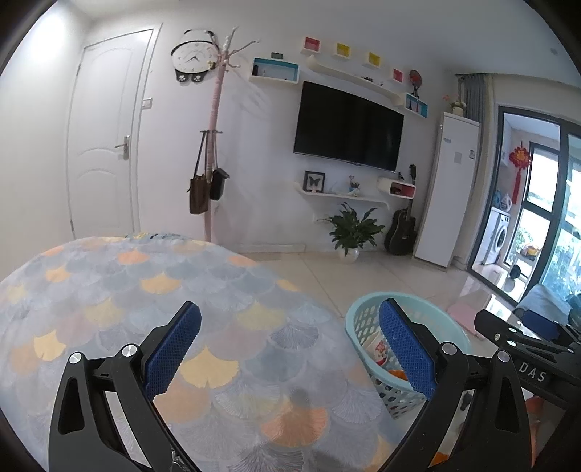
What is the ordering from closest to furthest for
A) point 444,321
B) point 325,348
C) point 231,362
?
point 231,362 → point 325,348 → point 444,321

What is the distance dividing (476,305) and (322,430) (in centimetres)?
118.9

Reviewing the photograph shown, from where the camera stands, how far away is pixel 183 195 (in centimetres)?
159.6

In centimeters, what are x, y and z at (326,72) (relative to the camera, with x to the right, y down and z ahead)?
(29.9, -138.8, 144.7)

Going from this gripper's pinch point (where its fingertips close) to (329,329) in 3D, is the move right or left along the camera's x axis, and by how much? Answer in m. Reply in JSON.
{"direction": "right", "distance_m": 0.046}

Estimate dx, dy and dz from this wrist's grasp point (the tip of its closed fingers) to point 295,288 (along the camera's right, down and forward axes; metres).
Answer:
(0.007, 0.033, 0.187)

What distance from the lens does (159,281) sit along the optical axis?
0.269 meters

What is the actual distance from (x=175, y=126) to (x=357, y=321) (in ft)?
5.639

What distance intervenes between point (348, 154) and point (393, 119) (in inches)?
24.83

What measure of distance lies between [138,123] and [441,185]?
9.242 ft

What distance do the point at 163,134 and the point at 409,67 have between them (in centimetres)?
243.8

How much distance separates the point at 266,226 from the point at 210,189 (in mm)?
637

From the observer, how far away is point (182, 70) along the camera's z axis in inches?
45.76

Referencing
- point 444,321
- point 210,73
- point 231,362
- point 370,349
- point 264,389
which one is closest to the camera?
point 264,389

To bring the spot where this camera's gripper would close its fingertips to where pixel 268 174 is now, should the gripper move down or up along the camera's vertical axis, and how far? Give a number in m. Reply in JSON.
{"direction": "up", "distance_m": 0.565}

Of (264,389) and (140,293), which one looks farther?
(140,293)

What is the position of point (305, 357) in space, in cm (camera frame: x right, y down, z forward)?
(1.5, 11.9, 20.6)

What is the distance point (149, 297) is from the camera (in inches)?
9.31

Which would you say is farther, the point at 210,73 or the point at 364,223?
the point at 364,223

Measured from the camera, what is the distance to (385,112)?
1.670 meters

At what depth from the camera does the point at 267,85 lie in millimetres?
1427

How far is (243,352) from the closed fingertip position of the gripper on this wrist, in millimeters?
112

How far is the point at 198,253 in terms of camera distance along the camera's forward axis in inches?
13.95

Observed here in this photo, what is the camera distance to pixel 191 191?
1306 millimetres

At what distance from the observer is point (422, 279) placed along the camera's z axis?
6.081 ft

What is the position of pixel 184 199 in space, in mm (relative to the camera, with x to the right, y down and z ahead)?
(-839, -329, 1609)

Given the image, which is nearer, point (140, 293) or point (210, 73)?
point (140, 293)
